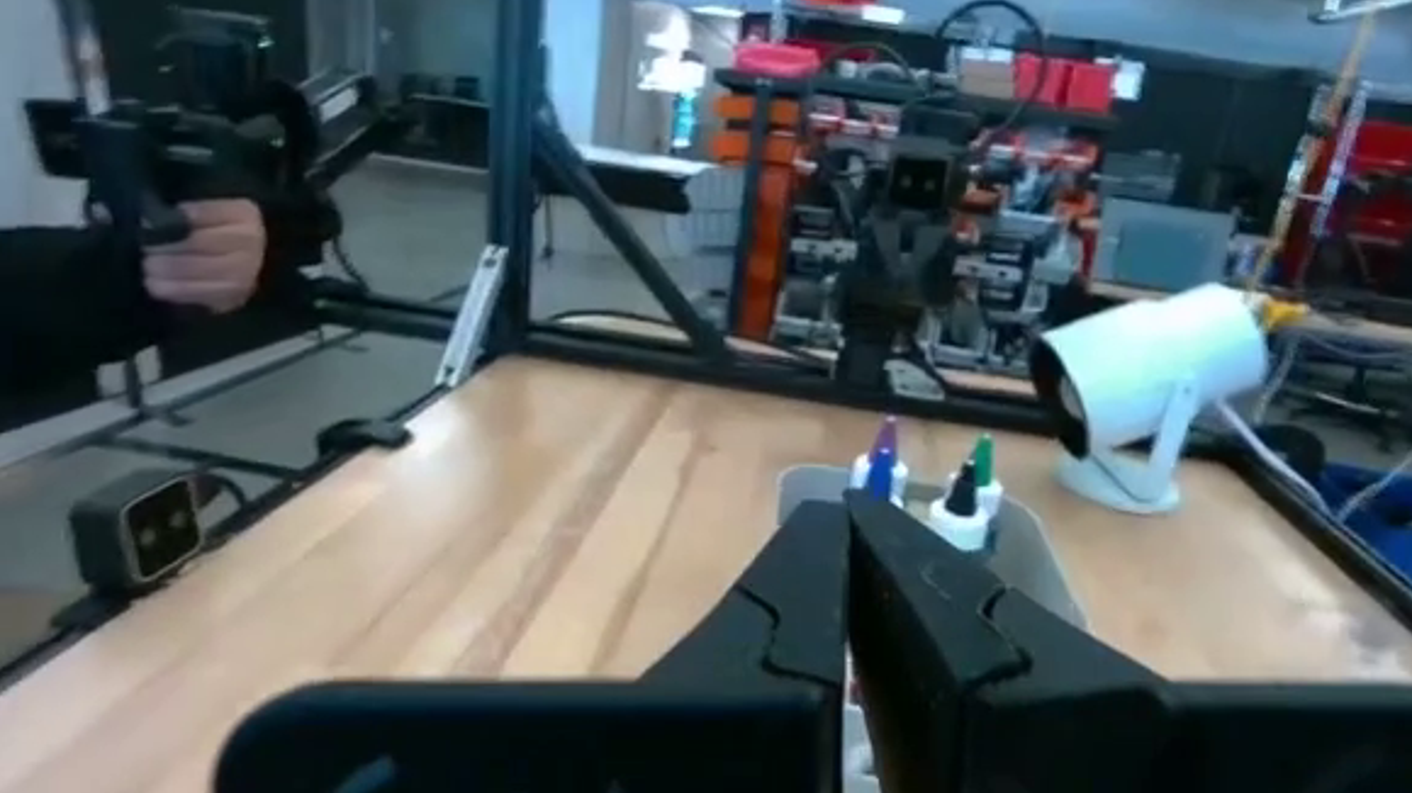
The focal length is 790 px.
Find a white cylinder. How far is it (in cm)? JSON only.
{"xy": [1116, 358], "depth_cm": 59.9}
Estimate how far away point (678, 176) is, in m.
3.066
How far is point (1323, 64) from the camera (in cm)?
418.9
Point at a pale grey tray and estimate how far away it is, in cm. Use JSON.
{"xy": [1018, 553], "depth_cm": 41.7}
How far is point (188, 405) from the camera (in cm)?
243.9
